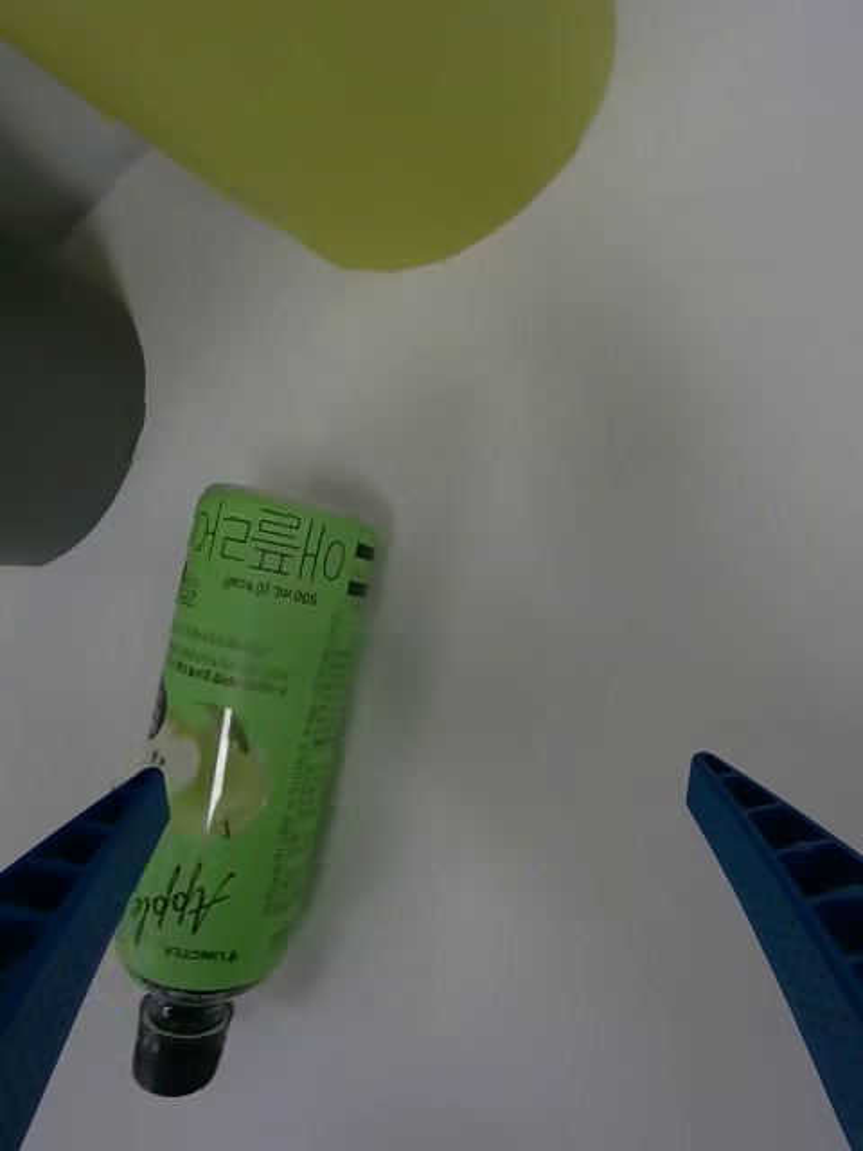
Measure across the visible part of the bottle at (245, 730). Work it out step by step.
True size ≈ 19.3 cm
Endpoints: (169, 1094), (294, 503)
Size in the image = √((294 − 169)² + (1094 − 503)²) = 604 px
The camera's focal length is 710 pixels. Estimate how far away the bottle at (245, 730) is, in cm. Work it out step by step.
Depth = focal length × true size ÷ size in the image = 710 × 19.3 ÷ 604 = 22.7 cm
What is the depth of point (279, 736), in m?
0.223
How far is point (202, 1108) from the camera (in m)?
0.282
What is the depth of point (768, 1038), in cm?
19.8
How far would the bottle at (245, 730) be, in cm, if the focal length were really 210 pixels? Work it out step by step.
Depth = focal length × true size ÷ size in the image = 210 × 19.3 ÷ 604 = 6.7 cm
